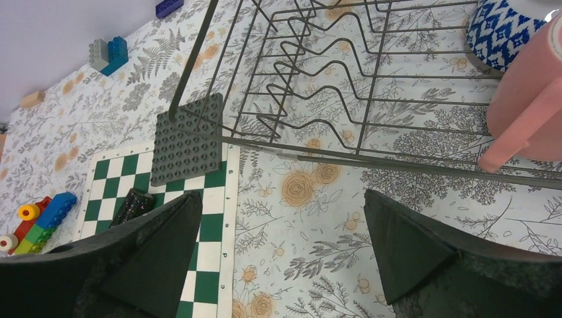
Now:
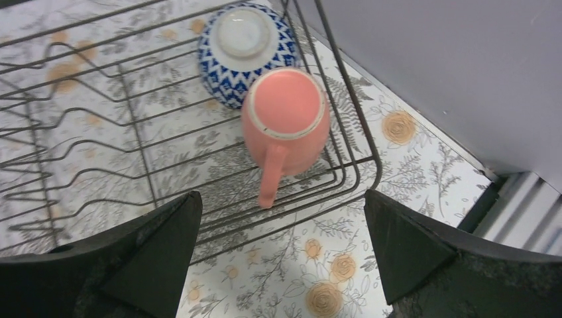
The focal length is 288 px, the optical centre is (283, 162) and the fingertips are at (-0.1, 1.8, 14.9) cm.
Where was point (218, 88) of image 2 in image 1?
[488, 36]
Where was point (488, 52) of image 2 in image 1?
out of view
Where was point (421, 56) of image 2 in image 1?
out of view
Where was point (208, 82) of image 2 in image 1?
[479, 29]
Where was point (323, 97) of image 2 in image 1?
out of view
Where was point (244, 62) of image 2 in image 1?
[544, 7]
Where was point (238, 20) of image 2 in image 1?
out of view
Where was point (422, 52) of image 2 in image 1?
out of view
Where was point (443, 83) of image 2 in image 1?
out of view
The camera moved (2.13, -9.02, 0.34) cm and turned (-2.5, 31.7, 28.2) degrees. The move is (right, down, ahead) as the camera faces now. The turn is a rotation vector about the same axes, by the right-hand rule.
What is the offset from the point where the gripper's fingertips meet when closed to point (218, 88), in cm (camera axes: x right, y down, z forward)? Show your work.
Same point in image 1: (488, 36)
Lens distortion: small
Corrected for the turn = (488, 36) rotated by (2.5, -31.7, -28.2) degrees = (237, 3)
Parallax in y = 3 - 88 = -85 px
Pixels from centre = 3 - 162 = -159 px
Depth = (focal length * move down - pixels from centre * move ahead) / parallax = (288 * (-9.02) - (-159) * 0.34) / (-85) = (-2597.76 - (-54.06)) / (-85) = -2543.7 / (-85) = 29.9 cm
Right of the camera = (x - centre x) * depth / focal length = (218 - 283) * 29.9 / 288 = -6.7 cm
Down from the camera = (y - centre y) * depth / focal length = (88 - 162) * 29.9 / 288 = -7.7 cm
Offset = (right, down, depth) - fingertips = (-6.7, -7.7, 29.9) - (-0.1, 1.8, 14.9) = (-6.6, -9.5, 15.0) cm
If I closed now, would that point be between the fingertips? no
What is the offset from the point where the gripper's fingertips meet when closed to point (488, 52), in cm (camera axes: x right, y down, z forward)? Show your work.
Same point in image 1: out of view, so can't triangulate
Depth ≈ 25.2 cm
Right of the camera ≈ 18.2 cm
Down from the camera ≈ -9.8 cm
Offset = (right, down, depth) - fingertips = (18.2, -9.8, 25.2) - (-0.1, 1.8, 14.9) = (18.3, -11.6, 10.3) cm
If I closed now, would that point be between the fingertips? no
